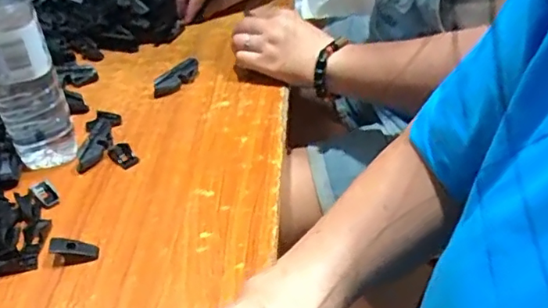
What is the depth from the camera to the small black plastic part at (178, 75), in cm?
67.8
